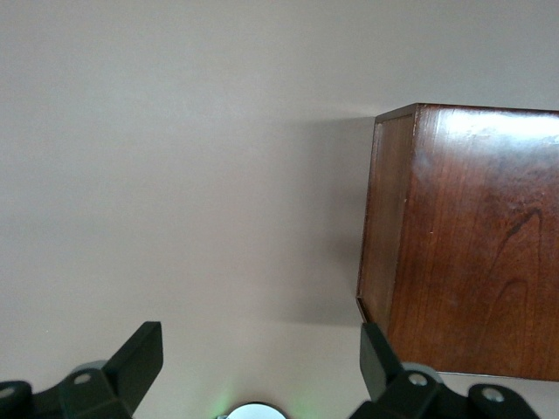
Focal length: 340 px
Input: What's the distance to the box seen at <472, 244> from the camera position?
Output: 41.5 cm
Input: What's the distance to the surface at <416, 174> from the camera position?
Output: 40.2 cm
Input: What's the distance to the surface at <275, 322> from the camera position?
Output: 67.6 cm
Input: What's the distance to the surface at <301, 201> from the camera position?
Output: 62.7 cm
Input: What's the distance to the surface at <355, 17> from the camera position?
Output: 56.3 cm
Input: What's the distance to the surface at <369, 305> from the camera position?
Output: 55.3 cm
